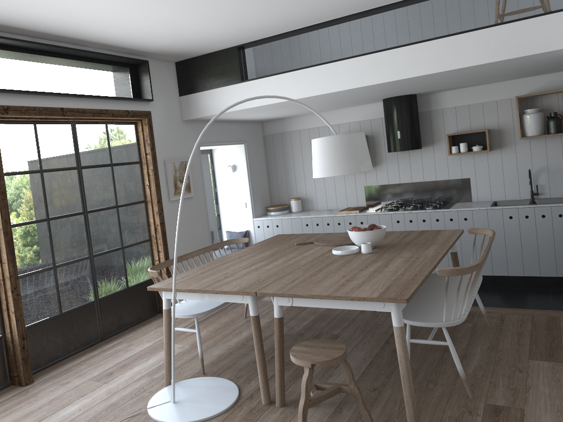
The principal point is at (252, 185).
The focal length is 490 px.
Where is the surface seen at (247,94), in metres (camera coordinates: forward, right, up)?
(5.30, -0.07, 0.99)

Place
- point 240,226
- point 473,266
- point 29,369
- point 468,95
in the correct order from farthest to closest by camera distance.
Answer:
1. point 240,226
2. point 468,95
3. point 29,369
4. point 473,266

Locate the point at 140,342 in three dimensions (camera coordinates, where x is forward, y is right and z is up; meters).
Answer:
(4.57, -1.06, -1.48)

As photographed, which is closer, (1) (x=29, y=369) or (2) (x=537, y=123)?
(1) (x=29, y=369)

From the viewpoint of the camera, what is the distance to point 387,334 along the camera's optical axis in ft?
13.3

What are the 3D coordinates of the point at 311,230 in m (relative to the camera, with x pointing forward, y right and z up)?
(6.54, 0.78, -0.61)

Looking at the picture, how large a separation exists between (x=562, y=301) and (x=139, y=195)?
4408 mm

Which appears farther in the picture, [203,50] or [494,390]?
[203,50]

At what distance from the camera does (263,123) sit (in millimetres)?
7420

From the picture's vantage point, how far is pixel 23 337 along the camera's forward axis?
3891 millimetres

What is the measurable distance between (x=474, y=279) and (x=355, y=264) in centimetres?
80

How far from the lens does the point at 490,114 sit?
19.0 ft

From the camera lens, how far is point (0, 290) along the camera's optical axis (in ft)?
12.8

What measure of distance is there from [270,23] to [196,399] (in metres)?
3.30

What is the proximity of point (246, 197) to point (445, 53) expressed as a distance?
11.7 ft

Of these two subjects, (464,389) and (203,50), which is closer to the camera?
(464,389)

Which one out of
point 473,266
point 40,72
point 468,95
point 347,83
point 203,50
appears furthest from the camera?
point 468,95

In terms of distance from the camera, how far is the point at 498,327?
393 centimetres

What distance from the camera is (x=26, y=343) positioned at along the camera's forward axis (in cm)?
391

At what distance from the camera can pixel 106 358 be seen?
14.0ft

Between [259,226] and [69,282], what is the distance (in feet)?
10.1

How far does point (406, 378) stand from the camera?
265cm

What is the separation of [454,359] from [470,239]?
9.51 feet
